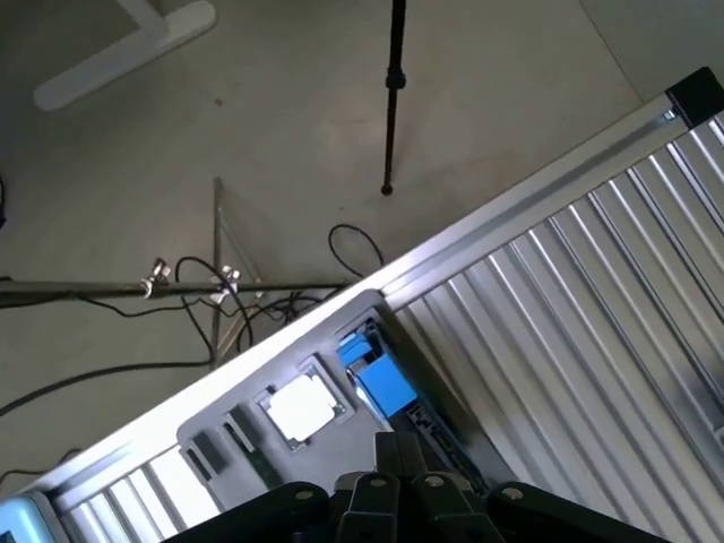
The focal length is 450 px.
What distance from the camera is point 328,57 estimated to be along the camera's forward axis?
124.4 cm

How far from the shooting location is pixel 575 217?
37.1 cm

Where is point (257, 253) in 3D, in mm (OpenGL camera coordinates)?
(-284, 62, -1218)

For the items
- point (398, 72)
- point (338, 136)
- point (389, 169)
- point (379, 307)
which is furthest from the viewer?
point (338, 136)

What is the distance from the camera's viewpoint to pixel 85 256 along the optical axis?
123.8 centimetres

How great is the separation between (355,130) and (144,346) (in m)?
0.837

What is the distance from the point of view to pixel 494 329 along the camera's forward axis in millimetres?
370

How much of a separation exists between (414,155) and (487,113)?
0.760ft

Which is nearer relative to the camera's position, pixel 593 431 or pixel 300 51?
pixel 593 431

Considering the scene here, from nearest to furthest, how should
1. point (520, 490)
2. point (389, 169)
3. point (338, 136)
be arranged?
point (520, 490)
point (389, 169)
point (338, 136)

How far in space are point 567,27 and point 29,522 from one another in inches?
59.01

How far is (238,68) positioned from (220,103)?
0.370 ft

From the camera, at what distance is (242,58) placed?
124.9 cm

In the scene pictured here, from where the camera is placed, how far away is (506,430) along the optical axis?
366mm

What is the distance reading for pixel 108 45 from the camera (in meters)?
1.271

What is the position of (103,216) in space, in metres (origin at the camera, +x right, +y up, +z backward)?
(-0.724, 0.169, -1.240)

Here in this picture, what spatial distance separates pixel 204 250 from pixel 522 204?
102.5 cm

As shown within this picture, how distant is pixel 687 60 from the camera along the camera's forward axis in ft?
3.885

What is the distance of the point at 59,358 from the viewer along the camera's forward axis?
4.053ft

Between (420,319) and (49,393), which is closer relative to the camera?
(420,319)

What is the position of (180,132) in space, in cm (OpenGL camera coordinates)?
(-50.7, 40.4, -124.3)

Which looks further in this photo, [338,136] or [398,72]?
[338,136]

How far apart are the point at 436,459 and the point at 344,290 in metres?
0.183
